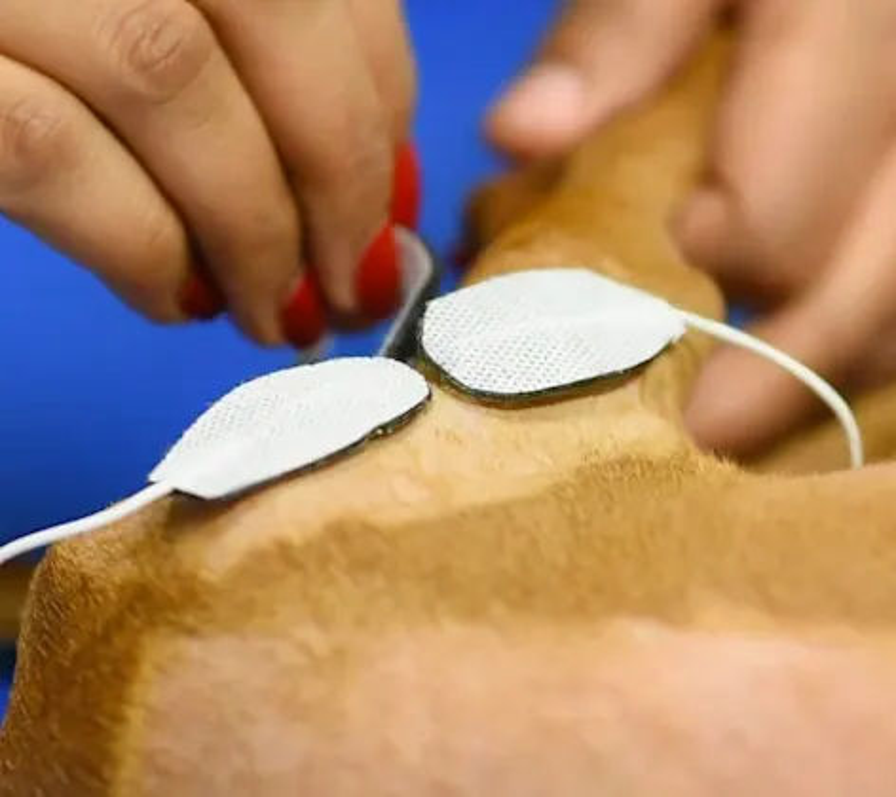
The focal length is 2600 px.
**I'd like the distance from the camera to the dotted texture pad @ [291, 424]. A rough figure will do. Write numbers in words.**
Sixteen inches

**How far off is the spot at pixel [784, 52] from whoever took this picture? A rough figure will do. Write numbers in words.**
Twenty-three inches

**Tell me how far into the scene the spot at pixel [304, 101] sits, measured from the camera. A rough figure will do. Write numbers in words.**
Twenty inches

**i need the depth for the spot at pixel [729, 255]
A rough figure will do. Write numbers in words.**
Twenty-two inches

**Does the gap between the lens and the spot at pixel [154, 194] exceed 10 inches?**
Yes

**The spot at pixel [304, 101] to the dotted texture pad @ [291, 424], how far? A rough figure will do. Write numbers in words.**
Four inches

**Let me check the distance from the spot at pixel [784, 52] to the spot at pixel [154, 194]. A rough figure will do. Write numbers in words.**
Six inches

